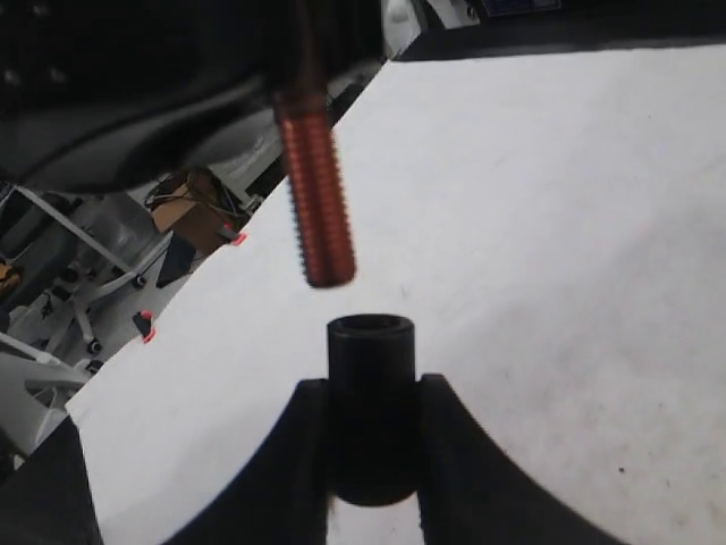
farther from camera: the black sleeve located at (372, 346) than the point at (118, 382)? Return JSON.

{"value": false}

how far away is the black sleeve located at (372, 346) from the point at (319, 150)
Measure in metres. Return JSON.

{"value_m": 0.038}

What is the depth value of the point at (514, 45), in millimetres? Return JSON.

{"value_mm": 612}

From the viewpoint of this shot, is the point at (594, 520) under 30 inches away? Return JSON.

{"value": true}

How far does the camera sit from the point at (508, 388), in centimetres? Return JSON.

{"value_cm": 34.0}

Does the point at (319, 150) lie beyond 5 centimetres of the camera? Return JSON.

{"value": true}

